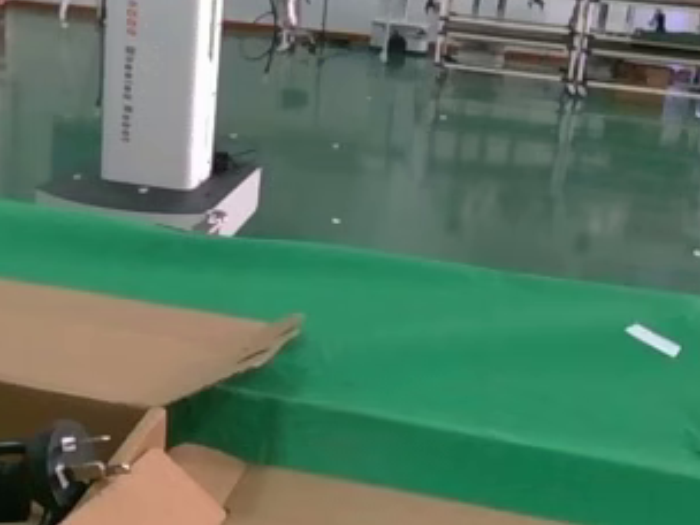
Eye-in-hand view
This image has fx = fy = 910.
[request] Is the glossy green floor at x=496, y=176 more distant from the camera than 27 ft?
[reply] Nope
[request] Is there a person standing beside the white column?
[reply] No, nobody is standing beside it.
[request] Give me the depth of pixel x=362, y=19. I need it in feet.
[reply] 21.3
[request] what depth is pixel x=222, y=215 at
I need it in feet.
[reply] 8.6
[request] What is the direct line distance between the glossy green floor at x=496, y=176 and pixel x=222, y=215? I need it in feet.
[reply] 5.7
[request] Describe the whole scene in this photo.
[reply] An opened cardboard box sits in the foreground beside a surface covered in bright green cloth, with a small white strip lying on the cloth. Behind it is a shiny green floor with a white column on a dark-topped base. Metal-framed racks stand along the far side of the room.
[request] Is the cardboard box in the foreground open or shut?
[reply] Open, with flaps spread
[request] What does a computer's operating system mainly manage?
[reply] Its hardware and software resources
